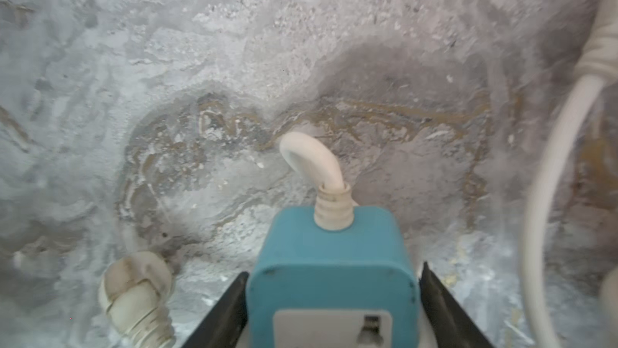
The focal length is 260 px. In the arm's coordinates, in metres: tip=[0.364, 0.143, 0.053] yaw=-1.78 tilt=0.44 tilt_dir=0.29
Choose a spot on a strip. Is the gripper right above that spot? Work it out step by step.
Strip: at (330, 263)
Where the gripper would land: (339, 287)
Offset right in the picture ~ 0.003 m
Offset up in the picture ~ 0.022 m
Picture right, in the arm's axes = (cos(yaw), sin(yaw)) = (cos(-1.78), sin(-1.78)) = (-0.208, -0.978)
Picture up, in the arm's axes = (-sin(yaw), cos(yaw)) = (0.978, -0.208)
Move = offset right * picture right + offset up * picture up = 0.003 * (-0.208, -0.978) + 0.022 * (0.978, -0.208) = (0.021, -0.008) m
New position = tip + move = (0.364, 0.143) + (0.021, -0.008) = (0.385, 0.135) m
Distance to move = sqrt(0.021**2 + (-0.008)**2) = 0.022 m
Lined up (within 0.02 m)? 0.022 >= 0.02, so no
